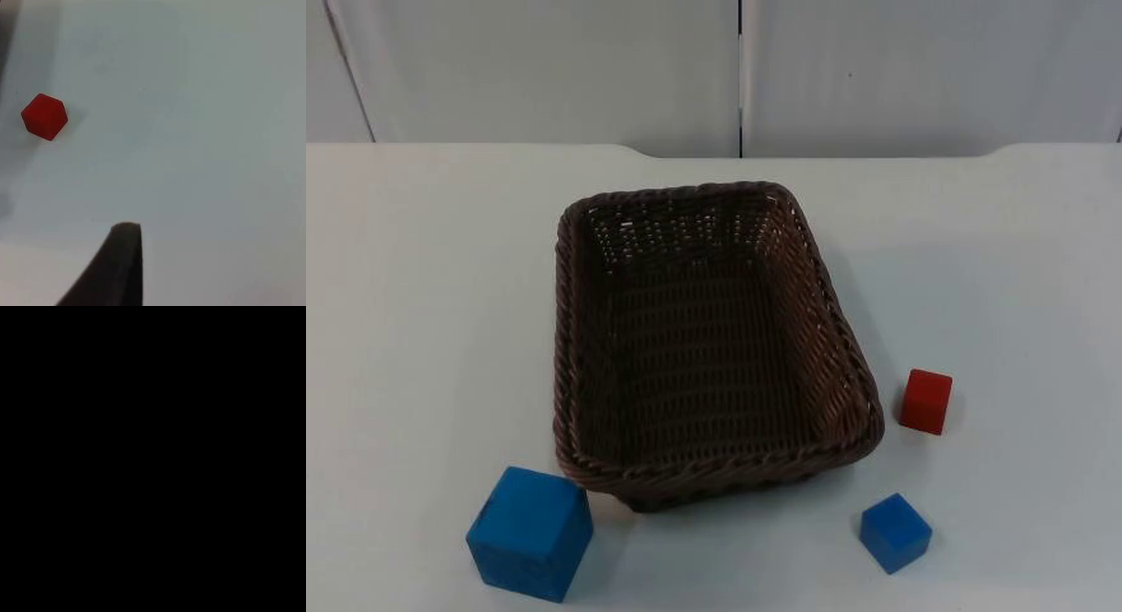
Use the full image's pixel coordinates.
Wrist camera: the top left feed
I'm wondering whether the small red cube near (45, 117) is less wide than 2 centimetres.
no
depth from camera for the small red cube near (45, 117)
About 479 millimetres.
